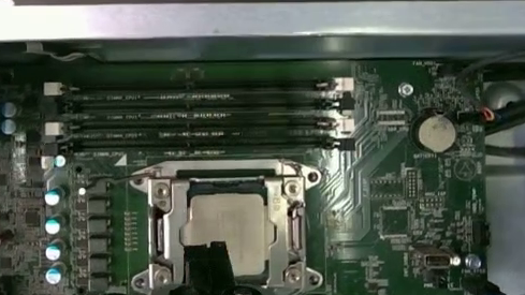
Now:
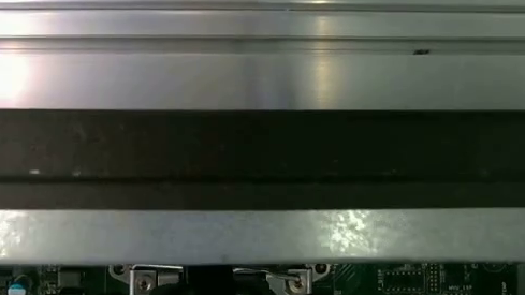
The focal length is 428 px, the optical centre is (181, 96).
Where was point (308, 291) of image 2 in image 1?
[301, 198]
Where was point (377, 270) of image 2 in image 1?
[362, 179]
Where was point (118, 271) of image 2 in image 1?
[138, 183]
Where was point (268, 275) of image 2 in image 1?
[266, 181]
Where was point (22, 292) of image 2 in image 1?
[56, 197]
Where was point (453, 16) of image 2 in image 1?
out of view
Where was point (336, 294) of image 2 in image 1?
[326, 200]
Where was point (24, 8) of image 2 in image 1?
out of view
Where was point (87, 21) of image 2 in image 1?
out of view
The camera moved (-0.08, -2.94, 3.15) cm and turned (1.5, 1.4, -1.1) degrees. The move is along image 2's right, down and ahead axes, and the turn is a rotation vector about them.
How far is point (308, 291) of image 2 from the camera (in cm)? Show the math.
In image 1: (301, 198)
Lens distortion: small
Without the rotation = (301, 198) rotated by (-1.5, -1.4, 1.1) degrees = (288, 211)
Shift in y = 211 − 291 = -80 px
Pixels from centre = 211 − 96 = 115 px
Depth = (focal length × move down − pixels from centre × move ahead) / shift = (428 × (-2.94) − 115 × 3.15) / (-80) = (-1258.32 − 362.25) / (-80) = -1620.57 / (-80) = 20.3 cm
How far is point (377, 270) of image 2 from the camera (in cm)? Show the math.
In image 1: (362, 179)
Lens distortion: small
Without the rotation = (362, 179) rotated by (-1.5, -1.4, 1.1) degrees = (349, 193)
Shift in y = 193 − 270 = -77 px
Pixels from centre = 193 − 96 = 97 px
Depth = (focal length × move down − pixels from centre × move ahead) / shift = (428 × (-2.94) − 97 × 3.15) / (-77) = (-1258.32 − 305.55) / (-77) = -1563.87 / (-77) = 20.3 cm
